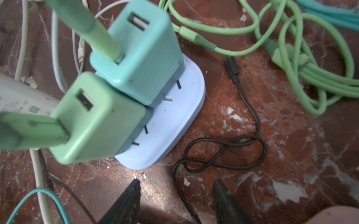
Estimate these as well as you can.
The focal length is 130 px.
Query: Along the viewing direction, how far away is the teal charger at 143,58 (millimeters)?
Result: 57 millimeters
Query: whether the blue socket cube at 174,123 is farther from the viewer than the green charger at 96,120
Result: yes
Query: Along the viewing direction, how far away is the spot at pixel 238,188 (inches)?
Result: 4.1 inches
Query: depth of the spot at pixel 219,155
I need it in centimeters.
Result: 10.7 centimeters
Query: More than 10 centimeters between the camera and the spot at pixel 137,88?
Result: no
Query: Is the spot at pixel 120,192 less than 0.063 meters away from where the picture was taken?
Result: no
